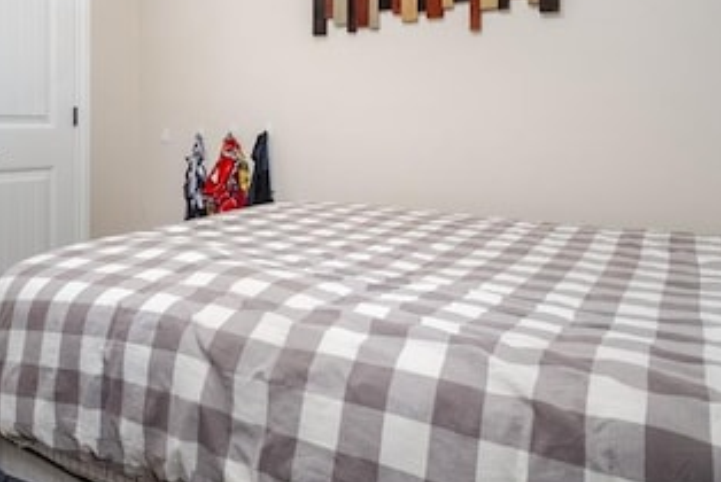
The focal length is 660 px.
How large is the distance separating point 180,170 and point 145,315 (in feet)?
7.95

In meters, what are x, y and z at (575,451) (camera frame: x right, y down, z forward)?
(0.23, 0.23, 0.85)

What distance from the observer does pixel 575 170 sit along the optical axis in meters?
2.51

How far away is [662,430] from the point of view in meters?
0.83

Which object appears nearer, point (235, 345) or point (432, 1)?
point (235, 345)

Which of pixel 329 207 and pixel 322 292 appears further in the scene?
pixel 329 207

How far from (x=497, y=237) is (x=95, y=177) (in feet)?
7.16

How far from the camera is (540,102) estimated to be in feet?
8.28

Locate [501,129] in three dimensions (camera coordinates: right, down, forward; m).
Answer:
(0.51, -0.43, 2.60)

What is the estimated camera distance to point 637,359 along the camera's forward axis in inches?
36.6

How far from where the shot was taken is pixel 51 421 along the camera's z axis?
113cm

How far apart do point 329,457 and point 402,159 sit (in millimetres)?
1972

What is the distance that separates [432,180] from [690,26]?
39.3 inches

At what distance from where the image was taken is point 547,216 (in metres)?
2.58

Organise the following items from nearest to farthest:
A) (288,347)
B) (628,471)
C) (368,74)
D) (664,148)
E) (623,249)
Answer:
(628,471), (288,347), (623,249), (664,148), (368,74)

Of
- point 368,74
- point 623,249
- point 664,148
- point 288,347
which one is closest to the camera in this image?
point 288,347

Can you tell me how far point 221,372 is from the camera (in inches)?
40.0

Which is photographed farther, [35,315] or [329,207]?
[329,207]

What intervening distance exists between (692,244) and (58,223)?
8.50 feet

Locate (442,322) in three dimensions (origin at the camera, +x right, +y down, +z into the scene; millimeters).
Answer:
(112, 117, 1051)

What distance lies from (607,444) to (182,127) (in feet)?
9.48

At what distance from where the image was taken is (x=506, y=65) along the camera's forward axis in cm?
255

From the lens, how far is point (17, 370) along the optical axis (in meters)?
1.16
